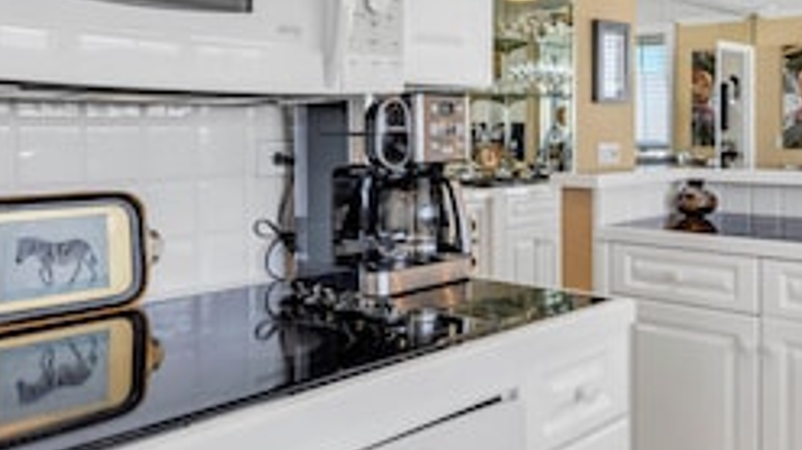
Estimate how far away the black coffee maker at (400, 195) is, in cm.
162.3
